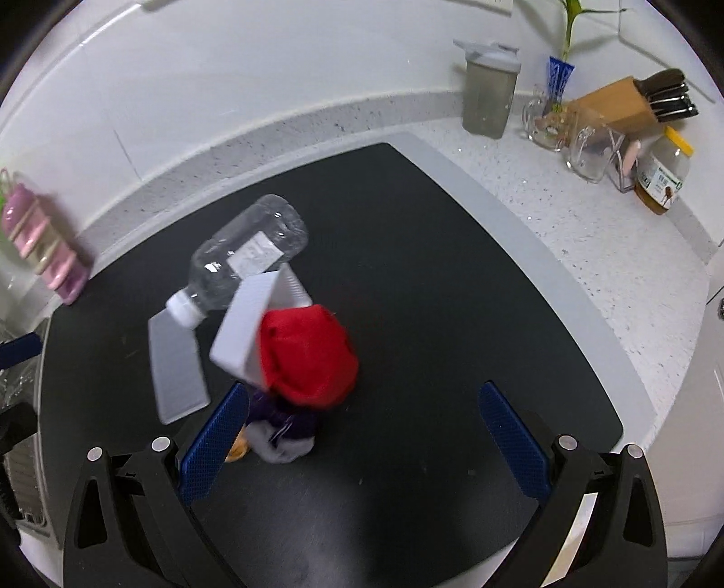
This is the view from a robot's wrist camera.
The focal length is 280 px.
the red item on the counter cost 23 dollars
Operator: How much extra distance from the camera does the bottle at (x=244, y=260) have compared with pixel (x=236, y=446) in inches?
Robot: Something like 1.6 inches.
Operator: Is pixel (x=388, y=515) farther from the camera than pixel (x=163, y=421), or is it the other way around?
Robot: It would be pixel (x=163, y=421).
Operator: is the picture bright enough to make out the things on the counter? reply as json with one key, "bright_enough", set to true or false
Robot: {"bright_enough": true}
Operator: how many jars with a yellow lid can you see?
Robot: there is one jar with a yellow lid.
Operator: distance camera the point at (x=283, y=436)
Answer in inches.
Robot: Maybe 5.4 inches.
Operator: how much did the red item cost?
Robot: 23 dollars
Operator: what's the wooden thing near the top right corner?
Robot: it's a knife block with dark-handled knives in it.
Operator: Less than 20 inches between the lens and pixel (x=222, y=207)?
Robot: Yes
